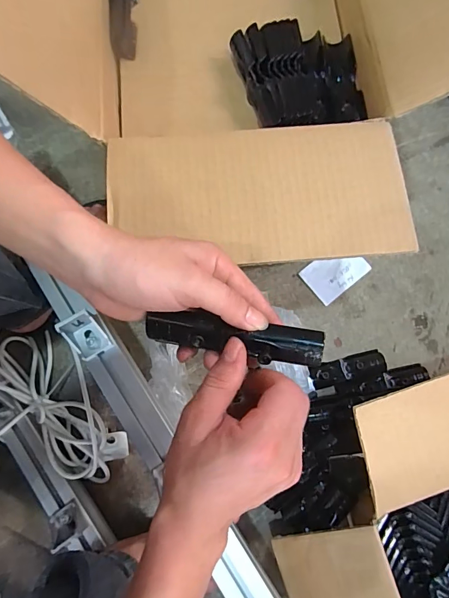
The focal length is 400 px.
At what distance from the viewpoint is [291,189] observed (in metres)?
0.358

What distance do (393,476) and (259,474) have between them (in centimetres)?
23.2

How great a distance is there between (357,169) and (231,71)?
0.705 feet

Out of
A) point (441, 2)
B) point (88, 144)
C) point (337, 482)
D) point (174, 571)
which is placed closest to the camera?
point (174, 571)

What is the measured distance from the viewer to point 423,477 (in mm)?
397

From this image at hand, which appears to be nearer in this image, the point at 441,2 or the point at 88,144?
the point at 441,2

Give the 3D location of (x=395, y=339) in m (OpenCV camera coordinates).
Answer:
(0.264, 0.064, 0.592)

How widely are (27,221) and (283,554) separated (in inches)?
17.68

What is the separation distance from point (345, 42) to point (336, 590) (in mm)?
628

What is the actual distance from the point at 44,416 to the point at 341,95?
0.544 meters

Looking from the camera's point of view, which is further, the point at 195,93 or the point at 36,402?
the point at 36,402

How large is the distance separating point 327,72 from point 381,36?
0.210ft

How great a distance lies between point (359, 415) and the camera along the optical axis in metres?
0.371

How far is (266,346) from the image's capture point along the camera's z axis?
28.2cm

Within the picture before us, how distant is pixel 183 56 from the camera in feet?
1.609

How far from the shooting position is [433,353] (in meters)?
0.581

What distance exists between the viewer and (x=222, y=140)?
0.377m

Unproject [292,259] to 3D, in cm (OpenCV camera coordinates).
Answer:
(5.8, -3.1, 33.2)

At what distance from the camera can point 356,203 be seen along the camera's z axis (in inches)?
13.76

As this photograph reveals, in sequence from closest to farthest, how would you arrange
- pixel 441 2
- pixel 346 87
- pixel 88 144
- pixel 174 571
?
pixel 174 571, pixel 441 2, pixel 346 87, pixel 88 144

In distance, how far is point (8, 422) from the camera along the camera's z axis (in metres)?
0.531

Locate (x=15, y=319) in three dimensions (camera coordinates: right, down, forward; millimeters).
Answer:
(-279, 32, 547)

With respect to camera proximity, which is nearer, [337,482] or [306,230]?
[306,230]
